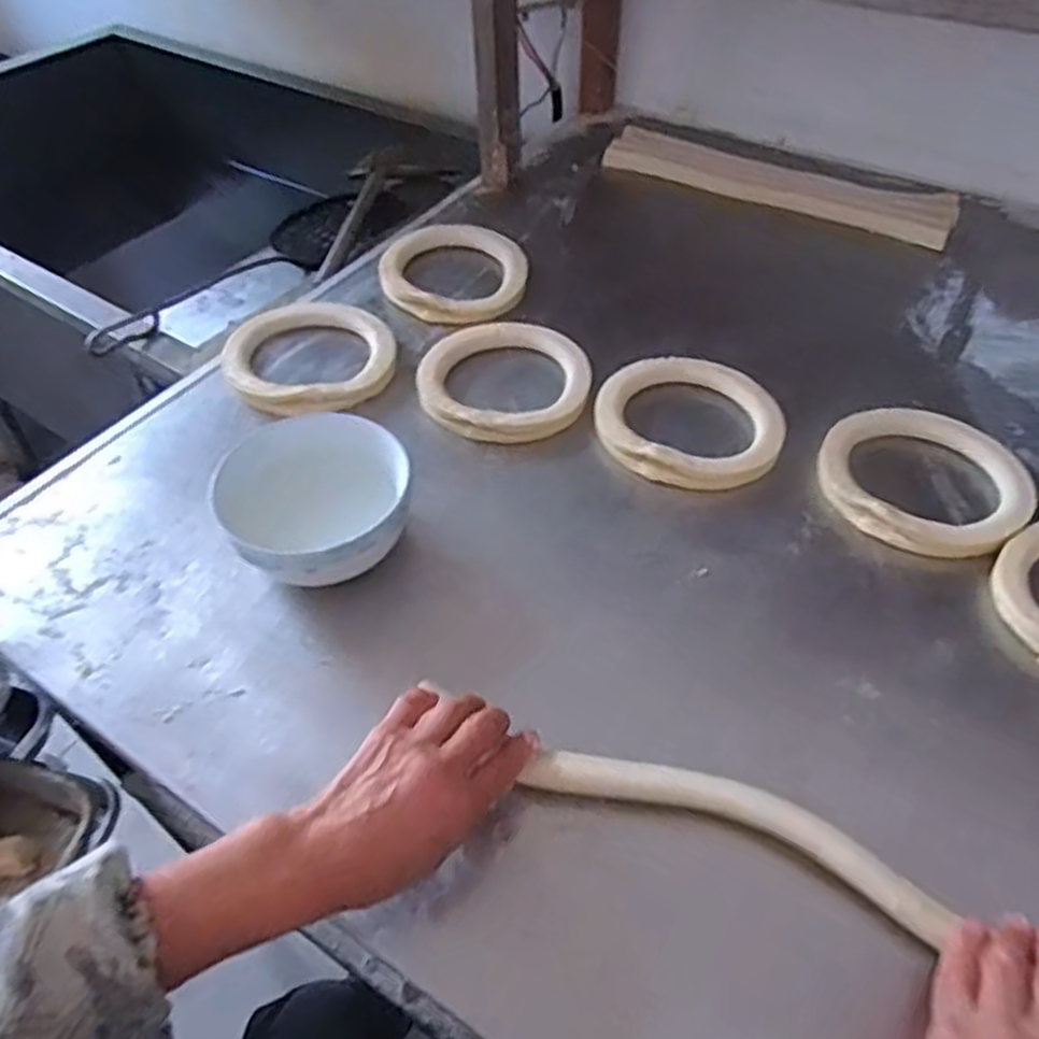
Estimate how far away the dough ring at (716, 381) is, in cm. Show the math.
Edges: (593, 423), (786, 423)
True size ≈ 18.2 cm
Size in pixels = 786 − 593 = 193 px
Focal length ≈ 810 px
Depth = focal length × true size ÷ size in pixels = 810 × 18.2 ÷ 193 = 76.4 cm
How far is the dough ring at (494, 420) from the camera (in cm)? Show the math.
Edges: (415, 381), (592, 381)
True size ≈ 17.7 cm
Size in pixels = 592 − 415 = 177 px
Depth = focal length × true size ÷ size in pixels = 810 × 17.7 ÷ 177 = 81.0 cm
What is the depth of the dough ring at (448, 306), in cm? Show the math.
Edges: (378, 274), (528, 274)
True size ≈ 17.3 cm
Size in pixels = 528 − 378 = 150 px
Depth = focal length × true size ÷ size in pixels = 810 × 17.3 ÷ 150 = 93.4 cm
